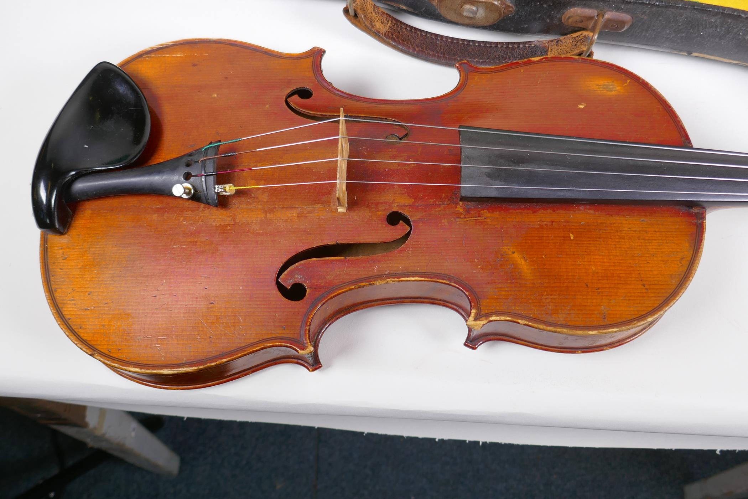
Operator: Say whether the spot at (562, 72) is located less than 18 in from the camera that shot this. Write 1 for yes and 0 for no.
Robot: 1
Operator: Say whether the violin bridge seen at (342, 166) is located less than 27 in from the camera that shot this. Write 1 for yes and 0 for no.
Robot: 1
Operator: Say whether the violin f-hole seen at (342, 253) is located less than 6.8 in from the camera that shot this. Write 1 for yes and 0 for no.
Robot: 0
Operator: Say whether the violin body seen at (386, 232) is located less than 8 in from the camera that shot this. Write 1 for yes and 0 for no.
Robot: 0
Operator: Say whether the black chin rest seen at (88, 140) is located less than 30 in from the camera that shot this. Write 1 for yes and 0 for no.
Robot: 1
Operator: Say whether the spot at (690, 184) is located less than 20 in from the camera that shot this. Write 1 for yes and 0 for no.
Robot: 1
